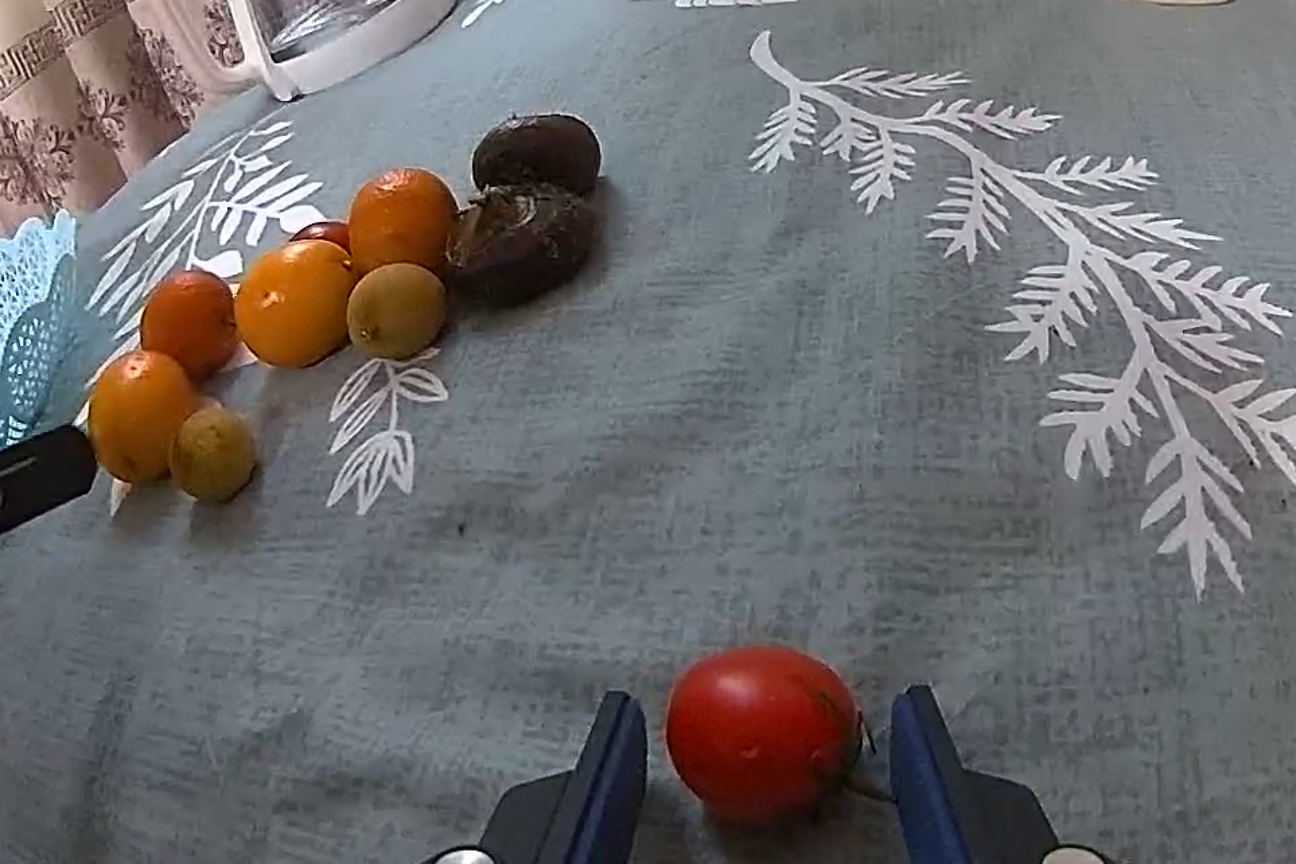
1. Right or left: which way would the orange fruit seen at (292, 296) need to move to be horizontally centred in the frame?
right
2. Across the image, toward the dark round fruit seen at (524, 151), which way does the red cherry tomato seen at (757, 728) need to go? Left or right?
left
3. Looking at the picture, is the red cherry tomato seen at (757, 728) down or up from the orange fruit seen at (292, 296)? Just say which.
down
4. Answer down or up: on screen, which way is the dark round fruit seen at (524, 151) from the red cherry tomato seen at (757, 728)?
up
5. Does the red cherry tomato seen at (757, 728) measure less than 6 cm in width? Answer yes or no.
yes
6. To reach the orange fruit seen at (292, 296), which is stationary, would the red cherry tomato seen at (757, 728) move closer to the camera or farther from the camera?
farther
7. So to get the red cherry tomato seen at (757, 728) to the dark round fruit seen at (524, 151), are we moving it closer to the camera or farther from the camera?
farther
